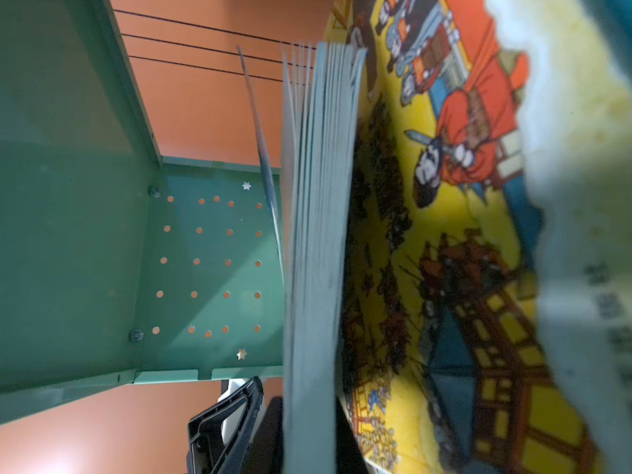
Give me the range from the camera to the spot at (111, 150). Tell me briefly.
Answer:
I'd estimate 210 millimeters.
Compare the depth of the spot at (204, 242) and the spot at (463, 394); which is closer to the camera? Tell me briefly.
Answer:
The spot at (463, 394) is nearer the lens.
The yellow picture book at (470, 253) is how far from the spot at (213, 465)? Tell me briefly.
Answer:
Best guess: 243 millimeters.
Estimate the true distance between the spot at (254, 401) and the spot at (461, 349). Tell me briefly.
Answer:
That's roughly 188 millimeters.
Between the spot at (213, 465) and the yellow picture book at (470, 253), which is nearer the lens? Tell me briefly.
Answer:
the yellow picture book at (470, 253)
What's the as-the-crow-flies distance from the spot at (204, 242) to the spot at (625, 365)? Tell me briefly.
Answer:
310 millimeters
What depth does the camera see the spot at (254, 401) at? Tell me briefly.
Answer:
I'd say 227 millimeters.
